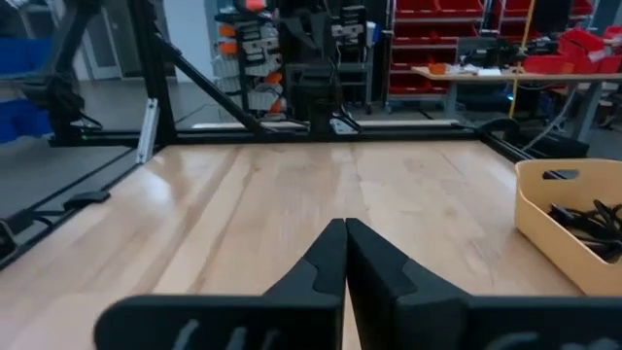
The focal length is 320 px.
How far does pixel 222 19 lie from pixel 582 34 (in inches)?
106.77

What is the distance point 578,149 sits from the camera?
2.53 metres

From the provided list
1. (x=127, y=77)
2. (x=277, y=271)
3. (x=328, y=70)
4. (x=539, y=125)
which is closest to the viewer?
(x=277, y=271)

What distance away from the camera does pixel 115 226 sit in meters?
0.41

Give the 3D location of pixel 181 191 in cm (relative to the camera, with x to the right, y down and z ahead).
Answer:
(-21.1, 2.3, 50.7)

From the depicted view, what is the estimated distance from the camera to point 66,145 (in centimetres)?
72.0

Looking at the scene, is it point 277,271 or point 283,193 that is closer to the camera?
point 277,271

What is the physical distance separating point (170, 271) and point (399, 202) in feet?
1.02

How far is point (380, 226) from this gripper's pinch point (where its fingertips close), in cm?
31.0

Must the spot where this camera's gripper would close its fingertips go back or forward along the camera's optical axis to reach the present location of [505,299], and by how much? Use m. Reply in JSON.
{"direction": "back", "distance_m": 0.074}

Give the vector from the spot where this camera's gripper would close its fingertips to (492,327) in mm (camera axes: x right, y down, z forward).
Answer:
(10, -1, -74)

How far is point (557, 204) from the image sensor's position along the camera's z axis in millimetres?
385

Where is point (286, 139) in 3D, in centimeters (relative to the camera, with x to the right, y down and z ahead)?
(-5.8, -8.5, 71.6)

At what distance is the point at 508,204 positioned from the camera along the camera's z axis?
1.463 ft

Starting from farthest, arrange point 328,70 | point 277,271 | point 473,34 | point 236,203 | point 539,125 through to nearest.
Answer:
point 473,34, point 539,125, point 328,70, point 236,203, point 277,271

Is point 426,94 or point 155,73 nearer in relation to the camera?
point 155,73

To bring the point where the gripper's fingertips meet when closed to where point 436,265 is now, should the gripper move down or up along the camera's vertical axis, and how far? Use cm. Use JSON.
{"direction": "down", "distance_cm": 7.6}

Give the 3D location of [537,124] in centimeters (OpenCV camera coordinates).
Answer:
(244.3, -56.0, 336.6)

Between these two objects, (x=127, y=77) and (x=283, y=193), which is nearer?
(x=283, y=193)

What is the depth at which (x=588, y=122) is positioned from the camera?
2772 mm

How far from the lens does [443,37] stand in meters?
4.18

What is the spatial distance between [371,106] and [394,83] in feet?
1.46

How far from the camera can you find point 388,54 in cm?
423.7

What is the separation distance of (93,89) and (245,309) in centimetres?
664.8

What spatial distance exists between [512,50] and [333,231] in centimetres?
305.1

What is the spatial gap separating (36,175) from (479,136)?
3410 millimetres

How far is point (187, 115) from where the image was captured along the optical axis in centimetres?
406.8
